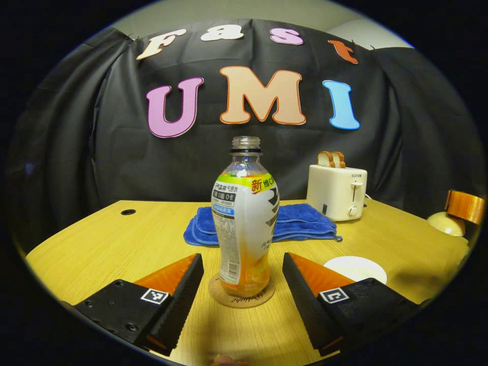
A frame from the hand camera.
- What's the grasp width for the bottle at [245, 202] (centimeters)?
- 5.2 centimeters
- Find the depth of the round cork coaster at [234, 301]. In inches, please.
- 5.7 inches
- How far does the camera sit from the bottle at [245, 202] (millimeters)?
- 114 millimeters
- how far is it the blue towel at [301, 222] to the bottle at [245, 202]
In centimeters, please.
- 26.3 centimeters
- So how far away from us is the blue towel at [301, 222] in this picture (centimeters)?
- 33.2 centimeters
